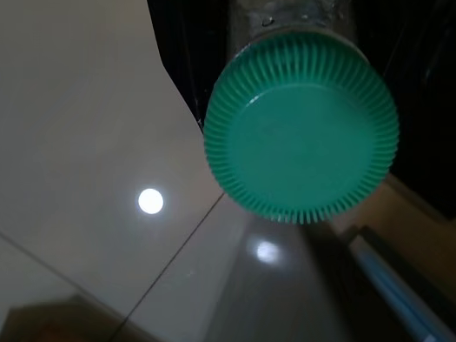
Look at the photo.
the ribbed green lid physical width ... 3.5 cm.
